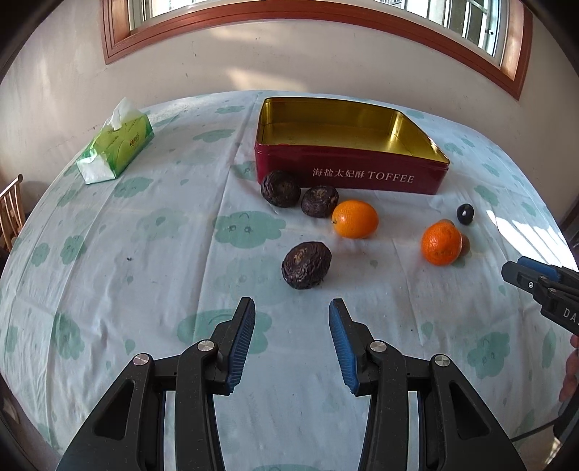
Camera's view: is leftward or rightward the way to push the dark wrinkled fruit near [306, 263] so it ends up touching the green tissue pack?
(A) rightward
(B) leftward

B

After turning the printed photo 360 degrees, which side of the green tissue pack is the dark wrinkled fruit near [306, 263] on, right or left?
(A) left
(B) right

B

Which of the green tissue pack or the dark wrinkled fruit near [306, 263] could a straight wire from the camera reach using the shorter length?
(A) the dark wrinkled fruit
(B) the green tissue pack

A

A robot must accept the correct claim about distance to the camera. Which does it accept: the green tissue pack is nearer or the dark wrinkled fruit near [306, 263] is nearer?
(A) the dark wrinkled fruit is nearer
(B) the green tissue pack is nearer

A

